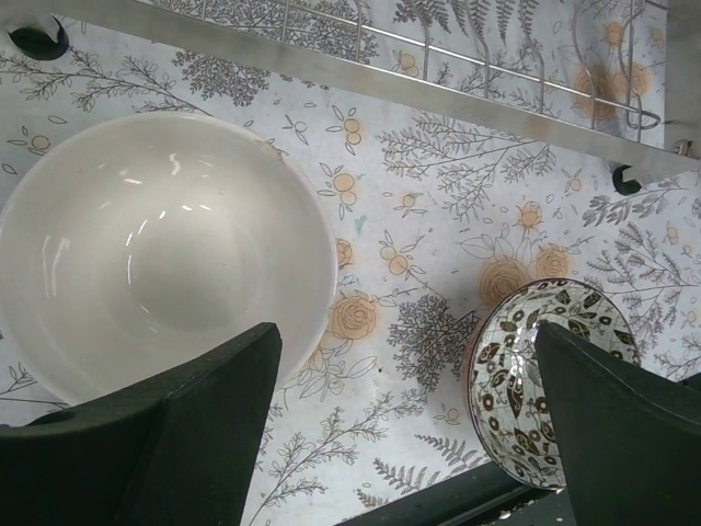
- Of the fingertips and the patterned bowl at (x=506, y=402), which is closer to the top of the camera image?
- The fingertips
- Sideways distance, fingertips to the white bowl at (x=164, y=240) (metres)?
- Left by 0.12 m
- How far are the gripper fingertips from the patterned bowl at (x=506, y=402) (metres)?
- 0.18 m
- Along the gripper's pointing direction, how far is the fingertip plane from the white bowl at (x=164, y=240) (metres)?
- 0.07 m
